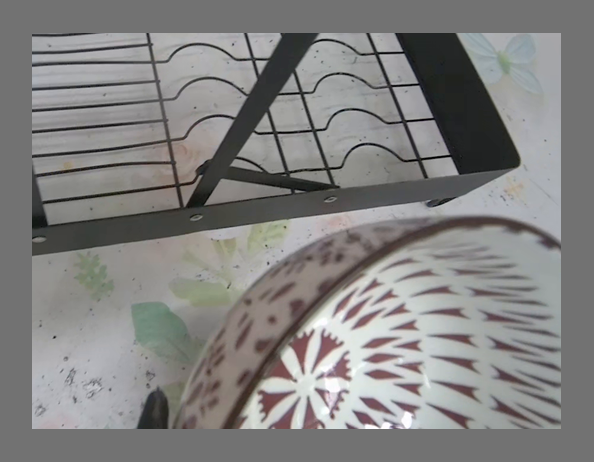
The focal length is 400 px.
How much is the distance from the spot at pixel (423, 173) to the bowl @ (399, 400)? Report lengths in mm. 270 millimeters.
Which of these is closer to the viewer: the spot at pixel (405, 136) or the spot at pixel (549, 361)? The spot at pixel (549, 361).
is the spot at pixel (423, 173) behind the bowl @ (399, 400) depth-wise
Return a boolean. True
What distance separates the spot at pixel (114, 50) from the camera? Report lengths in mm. 305 millimeters.
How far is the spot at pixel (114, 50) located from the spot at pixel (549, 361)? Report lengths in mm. 331 millimeters.
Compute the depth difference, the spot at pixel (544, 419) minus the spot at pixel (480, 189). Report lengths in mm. -307 millimeters.
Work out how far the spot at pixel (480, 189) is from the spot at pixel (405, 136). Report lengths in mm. 95 millimeters.
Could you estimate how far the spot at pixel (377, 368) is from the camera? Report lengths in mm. 142 millimeters.
